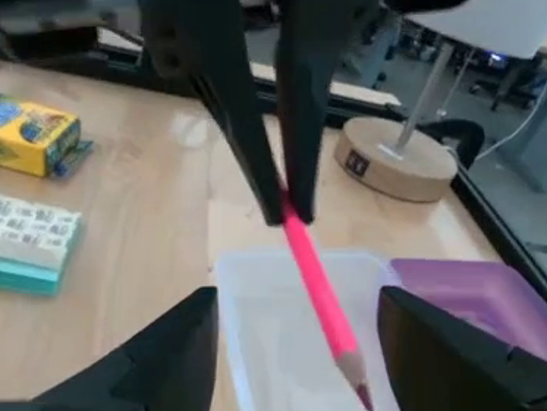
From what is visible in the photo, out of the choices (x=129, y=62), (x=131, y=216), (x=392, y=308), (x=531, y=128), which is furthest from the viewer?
(x=531, y=128)

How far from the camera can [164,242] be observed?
36.4 cm

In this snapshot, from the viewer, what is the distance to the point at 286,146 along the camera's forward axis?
15.8cm

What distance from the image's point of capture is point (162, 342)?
0.244 feet

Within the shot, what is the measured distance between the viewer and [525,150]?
121.58 inches

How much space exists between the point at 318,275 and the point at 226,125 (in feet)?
0.19

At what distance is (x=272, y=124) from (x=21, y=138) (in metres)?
0.30

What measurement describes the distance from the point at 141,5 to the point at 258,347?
0.22 m

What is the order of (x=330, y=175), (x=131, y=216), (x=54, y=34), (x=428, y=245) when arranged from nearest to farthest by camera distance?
(x=54, y=34) → (x=131, y=216) → (x=428, y=245) → (x=330, y=175)

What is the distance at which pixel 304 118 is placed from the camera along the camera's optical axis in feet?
0.51

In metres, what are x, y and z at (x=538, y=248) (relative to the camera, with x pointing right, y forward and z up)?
(1.248, 2.281, -0.205)

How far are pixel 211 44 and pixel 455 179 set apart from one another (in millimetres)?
491

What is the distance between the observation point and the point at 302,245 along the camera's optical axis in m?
0.14

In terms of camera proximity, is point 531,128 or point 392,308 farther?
point 531,128

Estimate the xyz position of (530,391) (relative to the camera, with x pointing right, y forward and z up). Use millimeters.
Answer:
(33, 62, -24)

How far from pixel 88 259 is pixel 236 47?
0.764 ft

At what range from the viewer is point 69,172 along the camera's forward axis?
1.321ft

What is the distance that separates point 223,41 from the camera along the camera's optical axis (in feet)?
0.47

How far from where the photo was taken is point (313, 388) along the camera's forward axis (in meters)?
0.29

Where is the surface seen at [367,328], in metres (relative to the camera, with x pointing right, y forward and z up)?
(0.068, 0.346, -0.089)

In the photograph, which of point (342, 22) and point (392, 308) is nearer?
point (392, 308)

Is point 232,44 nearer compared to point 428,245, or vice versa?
point 232,44

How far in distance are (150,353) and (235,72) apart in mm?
101
